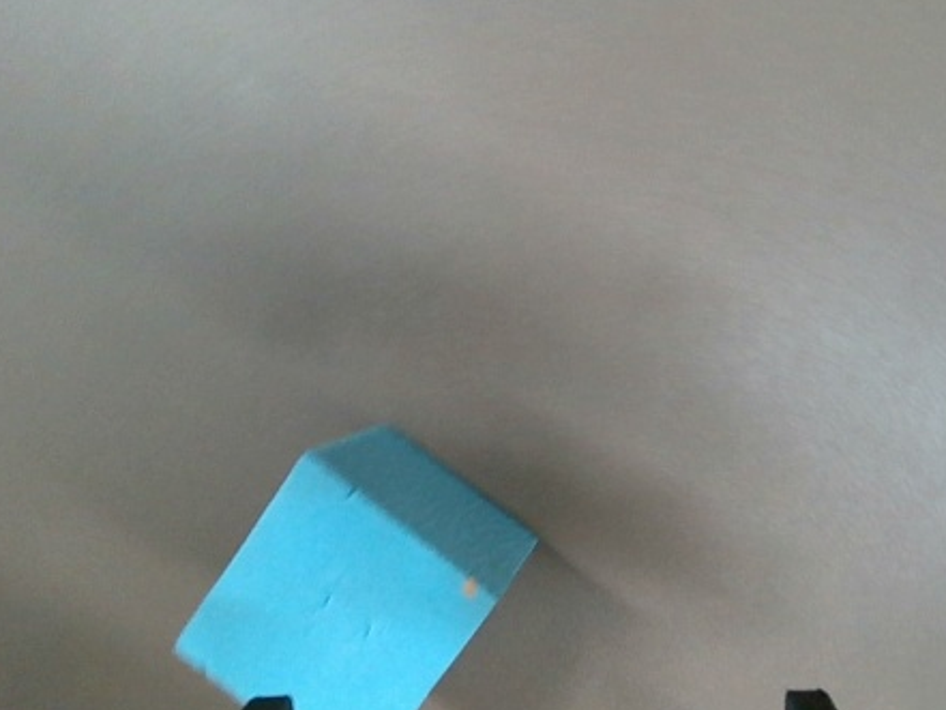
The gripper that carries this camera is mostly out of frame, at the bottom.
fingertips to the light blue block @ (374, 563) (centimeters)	5.7
